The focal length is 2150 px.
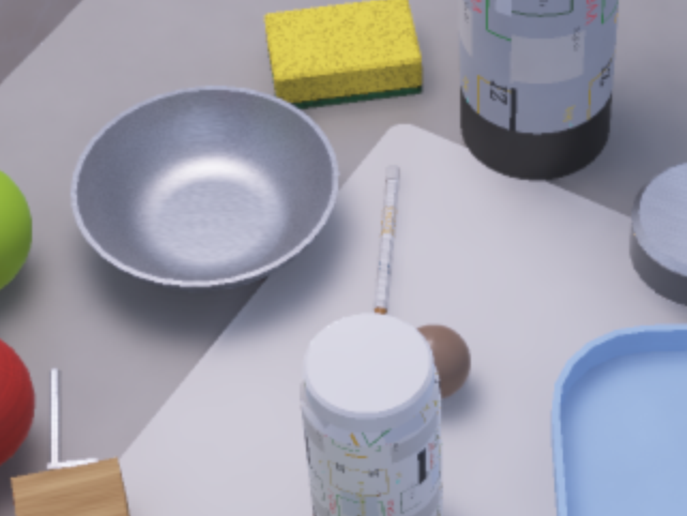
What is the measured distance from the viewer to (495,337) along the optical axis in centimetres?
115.9

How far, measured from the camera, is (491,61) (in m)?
1.17

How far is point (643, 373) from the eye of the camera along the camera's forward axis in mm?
1135

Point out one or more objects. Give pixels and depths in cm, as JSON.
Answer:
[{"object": "pencil", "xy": [386, 240], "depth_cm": 119.7}, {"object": "jar", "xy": [373, 442], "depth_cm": 97.8}, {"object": "bowl", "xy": [204, 187], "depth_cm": 123.3}]

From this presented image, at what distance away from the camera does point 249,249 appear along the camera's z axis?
3.944 ft

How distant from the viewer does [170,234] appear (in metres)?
1.21

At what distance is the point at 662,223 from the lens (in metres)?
1.16
